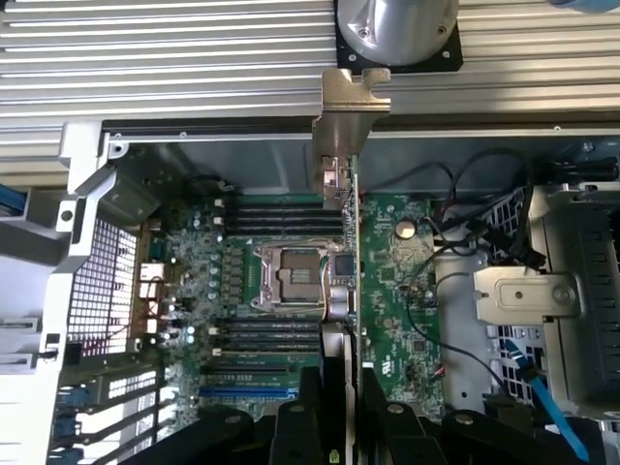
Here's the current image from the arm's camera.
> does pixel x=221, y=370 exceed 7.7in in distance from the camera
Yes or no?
yes
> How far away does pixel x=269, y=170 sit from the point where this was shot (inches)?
14.3
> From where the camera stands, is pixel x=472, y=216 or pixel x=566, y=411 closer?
pixel x=566, y=411
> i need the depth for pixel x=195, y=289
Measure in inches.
16.0
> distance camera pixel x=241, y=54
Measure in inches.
19.7
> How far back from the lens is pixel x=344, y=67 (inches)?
19.0
